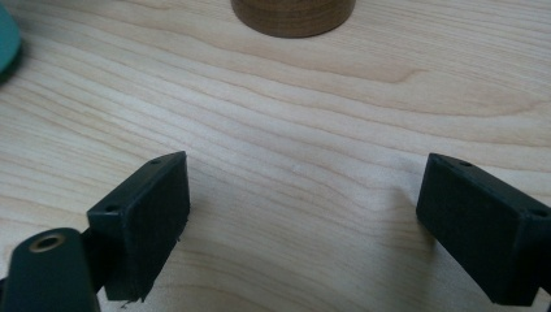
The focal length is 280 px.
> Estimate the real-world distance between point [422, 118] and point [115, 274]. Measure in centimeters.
Around 12.2 cm
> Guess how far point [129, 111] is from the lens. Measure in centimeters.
Around 12.4 cm
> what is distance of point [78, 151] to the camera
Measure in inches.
Around 4.5 in
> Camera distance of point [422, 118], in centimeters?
Around 12.0 cm
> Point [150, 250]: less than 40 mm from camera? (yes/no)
No
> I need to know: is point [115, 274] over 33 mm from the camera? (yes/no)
Yes
